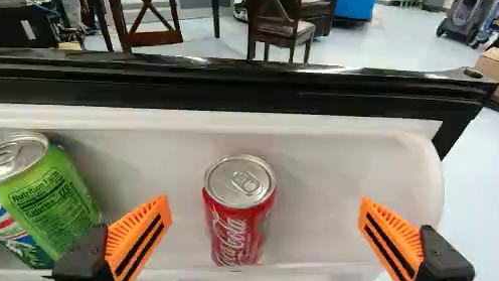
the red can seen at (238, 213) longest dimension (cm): 9.6
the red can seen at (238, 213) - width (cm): 4.7
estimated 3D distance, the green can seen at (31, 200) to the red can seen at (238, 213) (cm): 13.4
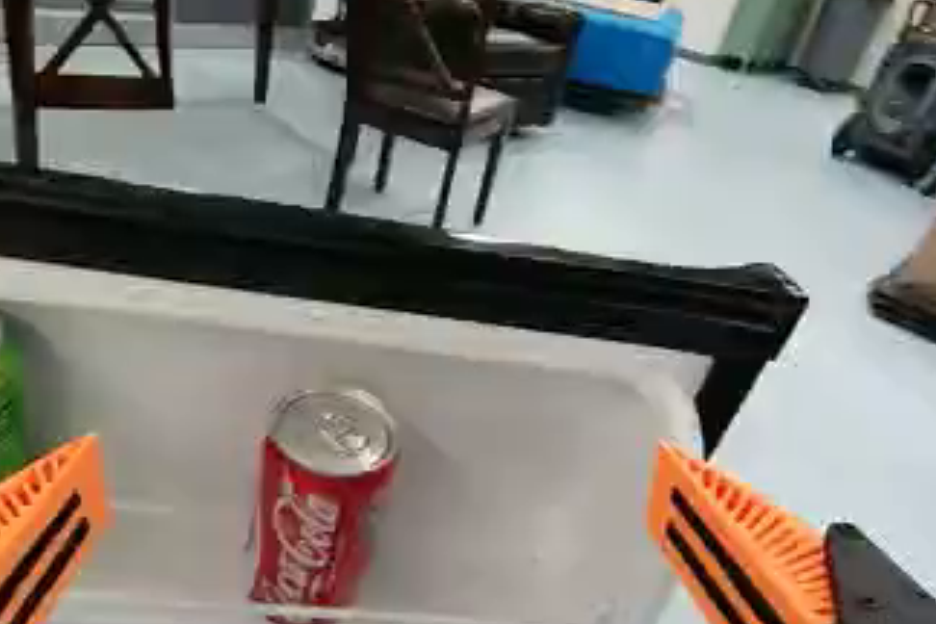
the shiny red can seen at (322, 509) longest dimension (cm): 9.3
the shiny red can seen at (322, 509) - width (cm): 4.7
